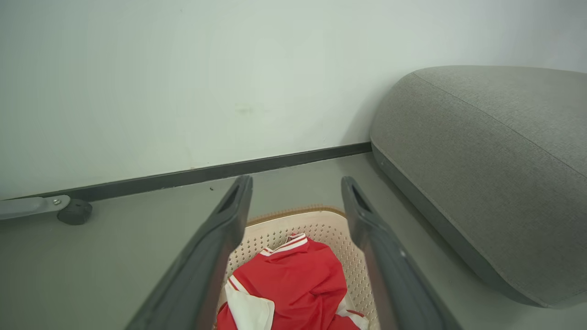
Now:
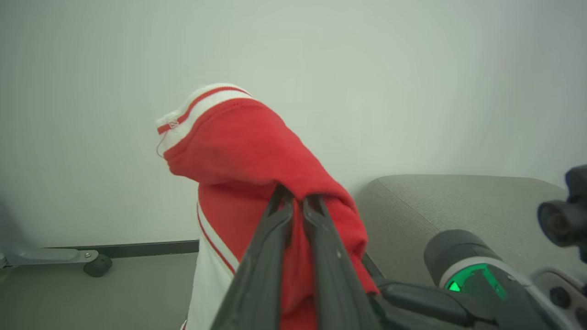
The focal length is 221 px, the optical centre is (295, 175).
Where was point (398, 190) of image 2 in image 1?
[446, 82]
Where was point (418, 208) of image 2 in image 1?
[477, 102]
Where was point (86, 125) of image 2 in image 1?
out of view
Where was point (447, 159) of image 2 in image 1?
[496, 46]
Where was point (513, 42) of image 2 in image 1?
out of view
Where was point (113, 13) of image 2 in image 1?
out of view
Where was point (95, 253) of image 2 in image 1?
[66, 198]
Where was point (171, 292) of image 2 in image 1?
[170, 231]
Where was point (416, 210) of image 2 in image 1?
[474, 105]
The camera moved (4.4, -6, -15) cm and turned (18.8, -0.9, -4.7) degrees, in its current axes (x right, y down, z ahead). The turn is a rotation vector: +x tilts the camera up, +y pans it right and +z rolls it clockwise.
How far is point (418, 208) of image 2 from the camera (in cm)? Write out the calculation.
Same point in image 1: (477, 102)
Lens distortion: too large to triangulate
Depth by eye ~ 58.9 cm
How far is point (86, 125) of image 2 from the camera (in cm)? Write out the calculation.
Same point in image 1: out of view, so can't triangulate
Depth by eye ~ 49.4 cm
